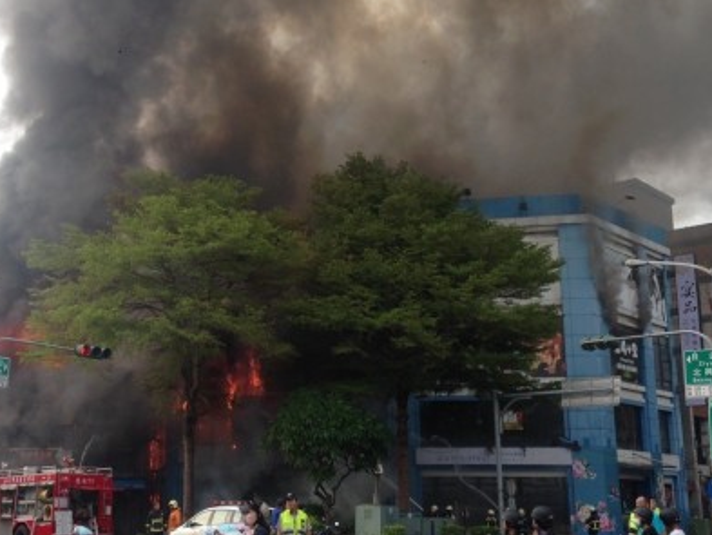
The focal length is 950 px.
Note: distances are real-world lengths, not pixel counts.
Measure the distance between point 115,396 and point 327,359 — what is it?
11.5 meters

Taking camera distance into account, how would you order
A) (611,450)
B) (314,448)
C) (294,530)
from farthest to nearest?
(611,450), (314,448), (294,530)

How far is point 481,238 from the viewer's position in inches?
1516

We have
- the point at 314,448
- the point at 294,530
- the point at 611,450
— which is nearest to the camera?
the point at 294,530

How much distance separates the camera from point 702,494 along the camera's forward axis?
172 ft

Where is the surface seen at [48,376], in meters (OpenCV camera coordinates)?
(-14.98, 5.29, 45.31)

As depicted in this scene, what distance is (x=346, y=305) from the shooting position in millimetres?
36250

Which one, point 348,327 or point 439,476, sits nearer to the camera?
point 348,327

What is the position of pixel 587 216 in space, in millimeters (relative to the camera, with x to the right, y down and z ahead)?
(10737, -2349, 44788)

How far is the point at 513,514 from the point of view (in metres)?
10.5

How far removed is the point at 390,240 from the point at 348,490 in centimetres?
1220

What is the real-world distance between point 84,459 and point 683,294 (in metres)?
29.8

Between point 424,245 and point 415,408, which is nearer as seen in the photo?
point 424,245

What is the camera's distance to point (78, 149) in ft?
153

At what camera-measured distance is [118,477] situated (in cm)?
4399

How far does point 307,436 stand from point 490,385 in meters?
7.59

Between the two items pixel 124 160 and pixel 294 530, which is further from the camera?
pixel 124 160

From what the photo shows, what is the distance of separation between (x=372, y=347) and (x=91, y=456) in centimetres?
1704

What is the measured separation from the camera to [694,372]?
2394 centimetres

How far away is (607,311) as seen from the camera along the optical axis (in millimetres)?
44988

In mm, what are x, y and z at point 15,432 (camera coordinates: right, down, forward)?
(-16794, 8136, 45800)

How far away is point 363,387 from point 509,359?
5.72 m

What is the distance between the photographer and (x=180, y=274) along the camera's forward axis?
3634cm
